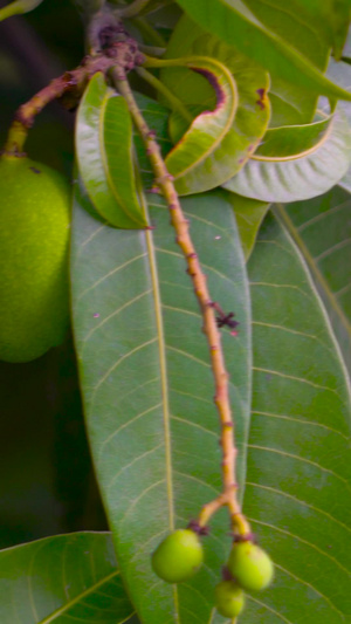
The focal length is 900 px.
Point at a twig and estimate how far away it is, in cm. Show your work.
Position in the image: (207, 321)
Edge pixels: (119, 72), (246, 532)
Size in the image = √((246 − 119)² + (532 − 72)²) = 477 px
Real size ≈ 13.2 cm
Depth = focal length × real size ÷ size in the image = 900 × 13.2 ÷ 477 = 24.9 cm
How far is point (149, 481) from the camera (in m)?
0.285
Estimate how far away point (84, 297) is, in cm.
29.0
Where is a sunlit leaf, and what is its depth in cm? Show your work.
Position in the image: (159, 385)
Edge pixels: (156, 199), (163, 621)
Size in the image = √((163 − 156)² + (621 − 199)²) = 422 px
Real size ≈ 13.5 cm
Depth = focal length × real size ÷ size in the image = 900 × 13.5 ÷ 422 = 28.8 cm
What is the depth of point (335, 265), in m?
0.381
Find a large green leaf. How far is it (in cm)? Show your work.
Position in the image: (108, 155)
Edge pixels: (94, 75), (121, 226)
Size in the image = √((121 − 94)² + (226 − 75)²) = 153 px
Real size ≈ 5.0 cm
Depth = focal length × real size ÷ size in the image = 900 × 5.0 ÷ 153 = 29.4 cm
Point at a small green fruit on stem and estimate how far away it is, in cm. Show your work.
Position in the image: (178, 556)
Edge pixels: (160, 577), (195, 534)
Size in the image = √((195 − 160)² + (577 − 534)²) = 55 px
Real size ≈ 1.4 cm
Depth = focal length × real size ÷ size in the image = 900 × 1.4 ÷ 55 = 22.9 cm
